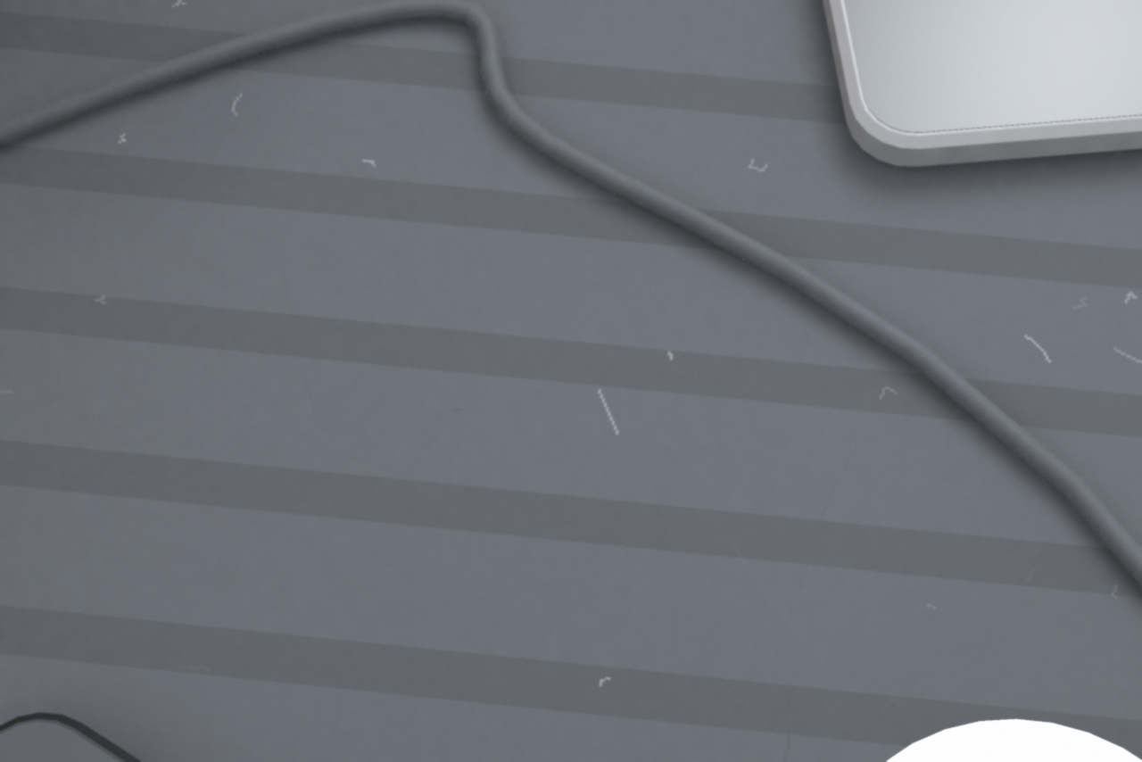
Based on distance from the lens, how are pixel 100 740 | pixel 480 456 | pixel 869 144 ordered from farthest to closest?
pixel 869 144 → pixel 480 456 → pixel 100 740

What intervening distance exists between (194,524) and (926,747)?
120mm

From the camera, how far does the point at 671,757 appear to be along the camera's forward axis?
31.8 centimetres

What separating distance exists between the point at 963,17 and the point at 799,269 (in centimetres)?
5.4

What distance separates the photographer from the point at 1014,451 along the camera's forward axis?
13.39 inches

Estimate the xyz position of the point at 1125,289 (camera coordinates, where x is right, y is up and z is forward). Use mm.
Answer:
(87, 14, 356)

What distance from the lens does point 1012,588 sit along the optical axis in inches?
13.03

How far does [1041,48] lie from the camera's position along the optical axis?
368 mm

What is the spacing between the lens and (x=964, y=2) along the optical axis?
1.223 feet

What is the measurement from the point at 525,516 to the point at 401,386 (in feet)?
0.095

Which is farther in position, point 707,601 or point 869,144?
point 869,144

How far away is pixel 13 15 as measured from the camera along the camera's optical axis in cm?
38.0

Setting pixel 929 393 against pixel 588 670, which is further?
pixel 929 393

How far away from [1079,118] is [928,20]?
0.030 meters

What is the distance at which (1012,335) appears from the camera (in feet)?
1.154

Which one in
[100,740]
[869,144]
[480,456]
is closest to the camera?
[100,740]

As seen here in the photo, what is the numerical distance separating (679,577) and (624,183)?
0.067m

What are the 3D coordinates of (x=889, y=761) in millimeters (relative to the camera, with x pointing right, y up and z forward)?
(38, -45, 268)

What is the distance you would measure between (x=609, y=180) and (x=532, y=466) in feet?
0.167

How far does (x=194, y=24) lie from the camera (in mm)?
379

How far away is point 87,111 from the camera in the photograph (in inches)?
14.53

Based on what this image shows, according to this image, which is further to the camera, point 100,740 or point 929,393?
point 929,393

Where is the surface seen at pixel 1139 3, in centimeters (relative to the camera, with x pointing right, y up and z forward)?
(9.4, 6.2, 37.3)
